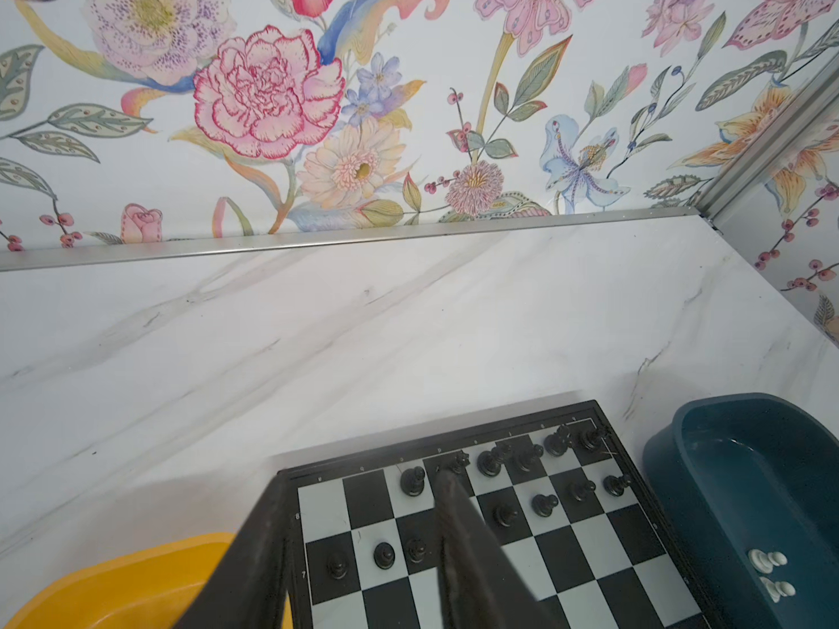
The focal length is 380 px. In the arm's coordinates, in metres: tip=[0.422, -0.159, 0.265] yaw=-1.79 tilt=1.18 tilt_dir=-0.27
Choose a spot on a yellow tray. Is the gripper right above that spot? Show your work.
Yellow tray: pixel (136, 592)
Where the gripper would land: (320, 589)
Gap right in the image ~ -0.125 m
Gap up in the image ~ -0.002 m
Image right, in the arm's axes = (cos(yaw), sin(yaw)) = (cos(-1.79), sin(-1.79)) = (-0.217, -0.976)
Image up, in the arm's axes = (-sin(yaw), cos(yaw)) = (0.976, -0.217)
Move = gap right * image right + gap up * image up = -0.125 * (-0.217, -0.976) + (-0.002) * (0.976, -0.217) = (0.025, 0.122) m
New position = tip + move = (0.422, -0.159) + (0.025, 0.122) = (0.447, -0.037) m
Distance to move = sqrt(0.025**2 + 0.122**2) = 0.125 m
Lined up (within 0.02 m)? 0.125 >= 0.02, so no
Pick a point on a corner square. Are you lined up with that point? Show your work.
Corner square: pixel (367, 488)
Where the gripper would land: (320, 589)
Gap right in the image ~ 0.034 m
Gap up in the image ~ 0.061 m
Image right, in the arm's axes = (cos(yaw), sin(yaw)) = (cos(-1.79), sin(-1.79)) = (-0.217, -0.976)
Image up, in the arm's axes = (-sin(yaw), cos(yaw)) = (0.976, -0.217)
Move = gap right * image right + gap up * image up = 0.034 * (-0.217, -0.976) + 0.061 * (0.976, -0.217) = (0.052, -0.046) m
New position = tip + move = (0.422, -0.159) + (0.052, -0.046) = (0.474, -0.205) m
Distance to move = sqrt(0.052**2 + (-0.046)**2) = 0.069 m
Lined up (within 0.02 m)? 0.069 >= 0.02, so no
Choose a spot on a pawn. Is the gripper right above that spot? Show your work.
Pawn: pixel (545, 502)
Where the gripper would land: (320, 589)
Gap right in the image ~ 0.178 m
Gap up in the image ~ 0.051 m
Image right, in the arm's axes = (cos(yaw), sin(yaw)) = (cos(-1.79), sin(-1.79)) = (-0.217, -0.976)
Image up, in the arm's axes = (-sin(yaw), cos(yaw)) = (0.976, -0.217)
Move = gap right * image right + gap up * image up = 0.178 * (-0.217, -0.976) + 0.051 * (0.976, -0.217) = (0.011, -0.185) m
New position = tip + move = (0.422, -0.159) + (0.011, -0.185) = (0.433, -0.344) m
Distance to move = sqrt(0.011**2 + (-0.185)**2) = 0.185 m
Lined up (within 0.02 m)? 0.185 >= 0.02, so no
